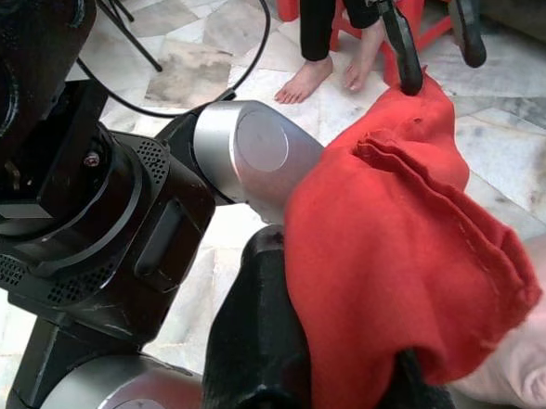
Q: What's the z-distance of the spot at column 544, row 168 from the camera, in millimeters?
A: Maybe 935mm.
Q: Where along the depth axis is the spot at column 165, row 222, counting from the camera, in millimeters?
A: About 222mm.
Q: How far is the spot at column 134, row 271 from where the picture was taken, in millimeters?
A: It's 209mm away.
